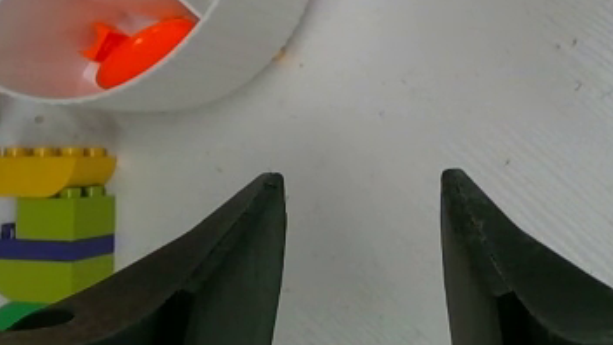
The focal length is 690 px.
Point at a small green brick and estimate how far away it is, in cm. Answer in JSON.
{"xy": [82, 213], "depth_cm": 32.1}
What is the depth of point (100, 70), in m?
0.301
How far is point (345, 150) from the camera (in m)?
0.317
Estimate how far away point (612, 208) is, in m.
0.287
